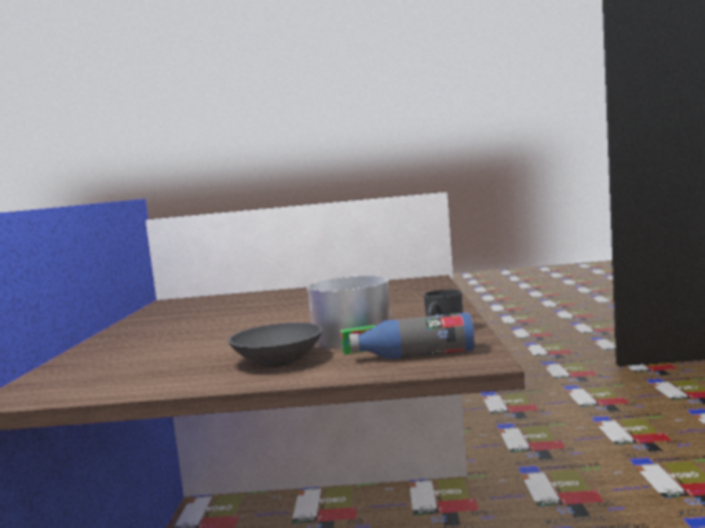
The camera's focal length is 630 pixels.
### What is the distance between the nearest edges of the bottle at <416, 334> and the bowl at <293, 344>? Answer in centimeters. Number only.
5.0

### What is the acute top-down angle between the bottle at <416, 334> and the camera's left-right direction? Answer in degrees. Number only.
2

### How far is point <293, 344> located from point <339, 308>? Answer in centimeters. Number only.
13.4

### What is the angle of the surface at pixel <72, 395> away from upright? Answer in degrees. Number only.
90

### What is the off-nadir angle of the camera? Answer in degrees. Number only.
82

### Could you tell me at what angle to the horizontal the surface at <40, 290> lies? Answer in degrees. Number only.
90

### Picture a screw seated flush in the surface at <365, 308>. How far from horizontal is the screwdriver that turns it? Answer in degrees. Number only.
0

